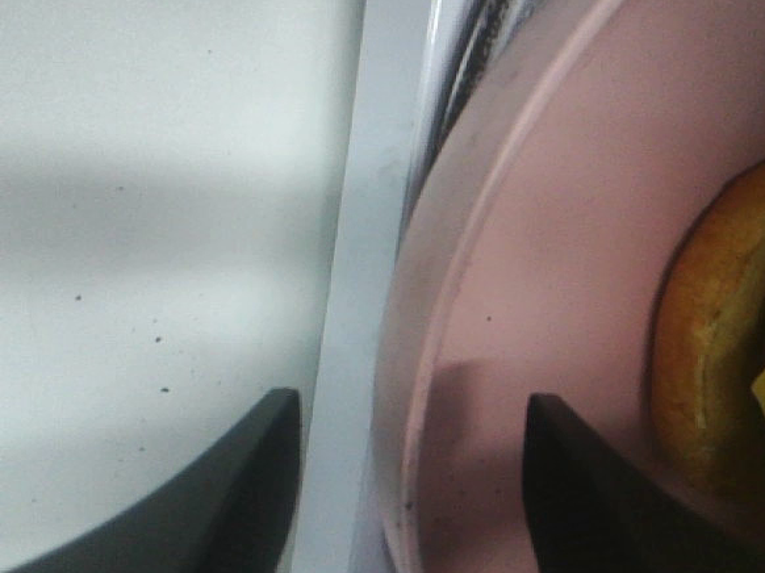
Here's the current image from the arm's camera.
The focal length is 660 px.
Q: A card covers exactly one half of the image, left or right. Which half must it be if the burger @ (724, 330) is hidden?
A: right
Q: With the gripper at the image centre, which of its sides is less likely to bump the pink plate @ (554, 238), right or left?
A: left
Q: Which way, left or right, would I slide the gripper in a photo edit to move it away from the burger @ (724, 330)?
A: left
